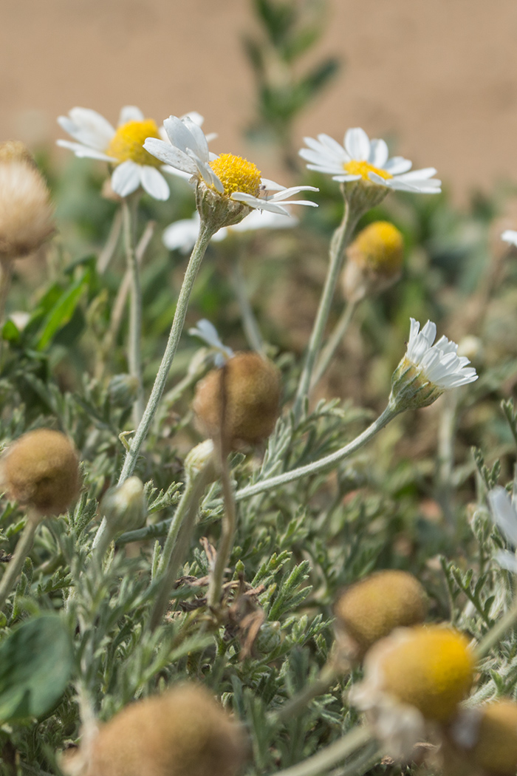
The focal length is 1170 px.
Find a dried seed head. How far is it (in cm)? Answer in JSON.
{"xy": [240, 399], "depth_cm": 17.2}
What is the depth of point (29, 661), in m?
0.181
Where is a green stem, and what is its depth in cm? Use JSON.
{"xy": [166, 360], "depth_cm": 20.1}
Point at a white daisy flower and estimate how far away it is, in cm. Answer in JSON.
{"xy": [221, 168], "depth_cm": 21.4}
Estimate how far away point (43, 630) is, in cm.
17.9
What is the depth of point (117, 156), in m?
0.257
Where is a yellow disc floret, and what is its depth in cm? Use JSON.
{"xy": [428, 669], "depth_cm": 15.8}
